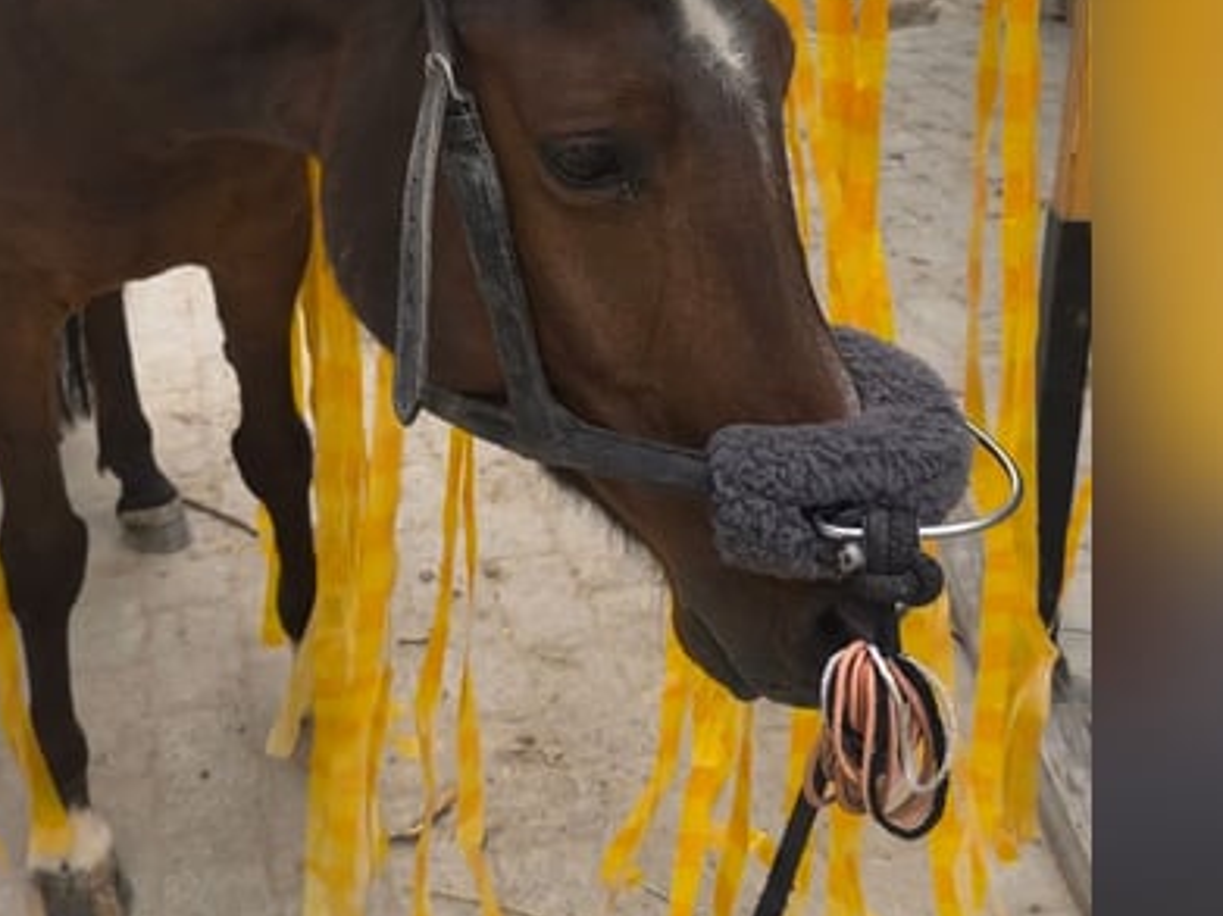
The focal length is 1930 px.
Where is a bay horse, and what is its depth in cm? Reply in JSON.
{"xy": [301, 23], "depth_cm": 129.2}
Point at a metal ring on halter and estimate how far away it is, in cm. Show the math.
Location: (939, 529)
Edge pixels: (833, 542), (1024, 476)
Size in pixels = sqrt((1024 - 833)^2 + (542 - 476)^2) = 202 px
True size: about 11.2 cm
Depth = focal length * true size / size in pixels = 1930 * 11.2 / 202 = 107.0 cm
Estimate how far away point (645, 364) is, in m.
1.151
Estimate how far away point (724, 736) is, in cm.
162.7
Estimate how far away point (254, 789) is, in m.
1.924
